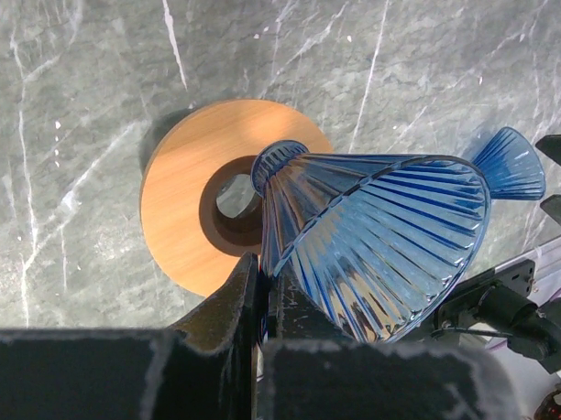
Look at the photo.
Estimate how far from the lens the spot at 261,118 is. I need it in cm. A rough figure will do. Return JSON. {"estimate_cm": 21}
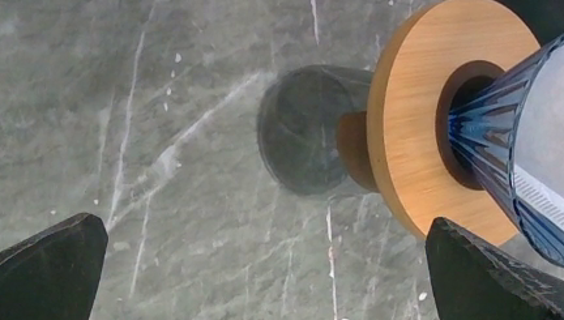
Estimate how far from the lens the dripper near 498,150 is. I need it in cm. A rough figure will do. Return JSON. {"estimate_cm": 21}
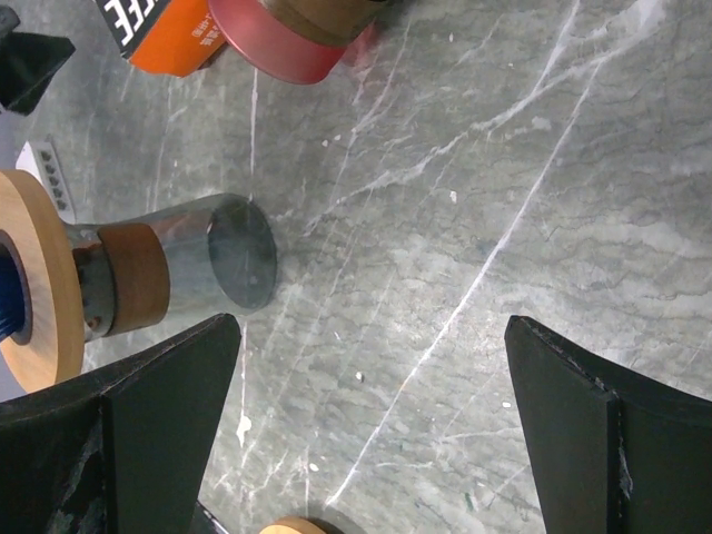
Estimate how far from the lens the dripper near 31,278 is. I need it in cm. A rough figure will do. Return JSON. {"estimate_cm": 24}
